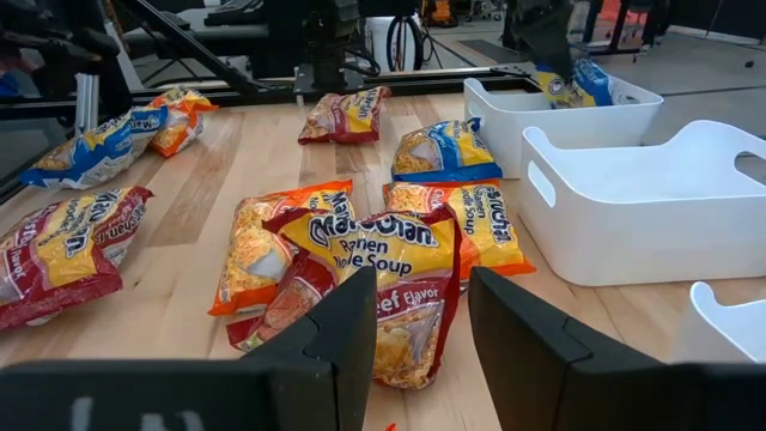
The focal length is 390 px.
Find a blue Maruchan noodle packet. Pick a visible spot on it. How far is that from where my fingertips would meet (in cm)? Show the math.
Where the fingertips would meet: pixel (426, 284), depth ≈ 10.9 cm
Blue Maruchan noodle packet: pixel (443, 153), depth ≈ 40.5 cm
Ahead = object depth - fingertip depth = 40.5 - 10.9 = 29.6 cm
Right of the fingertips ≈ 4.7 cm
Down from the fingertips ≈ -8.6 cm
Total distance = √(ahead² + right² + down²) = √(29.6² + 4.7² + (-8.6)²) = 31.2 cm
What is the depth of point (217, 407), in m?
0.034
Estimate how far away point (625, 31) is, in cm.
422.2
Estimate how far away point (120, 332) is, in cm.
26.5
